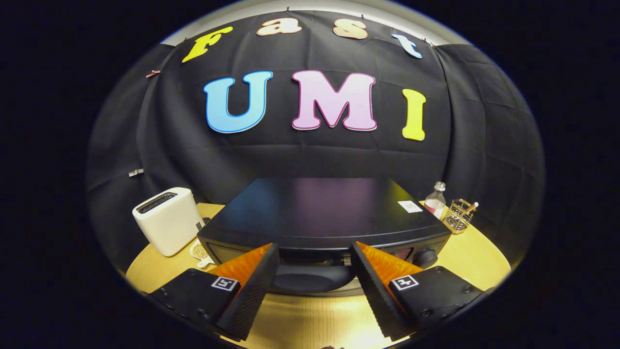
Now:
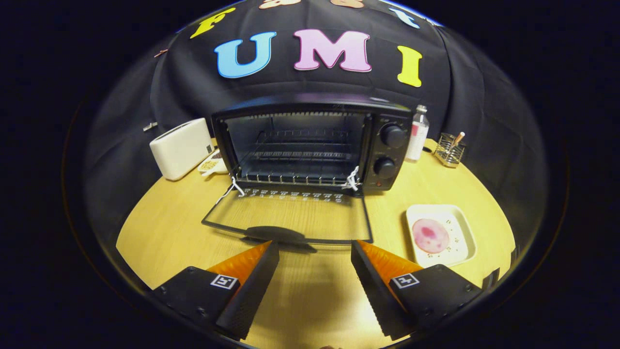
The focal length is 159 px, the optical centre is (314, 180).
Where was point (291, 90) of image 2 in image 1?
[288, 158]
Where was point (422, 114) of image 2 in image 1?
[440, 193]
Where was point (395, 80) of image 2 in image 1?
[400, 137]
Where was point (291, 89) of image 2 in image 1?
[287, 154]
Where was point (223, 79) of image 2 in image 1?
[212, 132]
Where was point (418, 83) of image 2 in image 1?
[422, 136]
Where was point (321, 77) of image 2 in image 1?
[322, 139]
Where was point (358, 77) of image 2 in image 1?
[362, 138]
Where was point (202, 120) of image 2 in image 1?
[188, 192]
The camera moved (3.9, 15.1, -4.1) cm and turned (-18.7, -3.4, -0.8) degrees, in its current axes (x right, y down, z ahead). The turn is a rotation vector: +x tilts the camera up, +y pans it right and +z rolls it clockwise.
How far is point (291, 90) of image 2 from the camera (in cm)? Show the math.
In image 1: (288, 158)
Lens distortion: too large to triangulate
Depth by eye ≈ 60.7 cm
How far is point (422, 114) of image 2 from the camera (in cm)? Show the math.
In image 1: (440, 193)
Lens distortion: too large to triangulate
Depth by eye ≈ 33.3 cm
